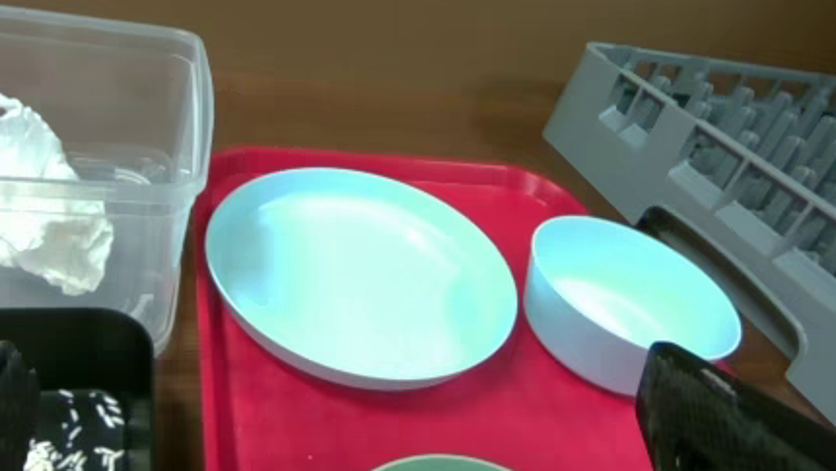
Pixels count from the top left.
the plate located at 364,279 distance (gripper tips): 292 mm
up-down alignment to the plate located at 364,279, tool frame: down: 166 mm
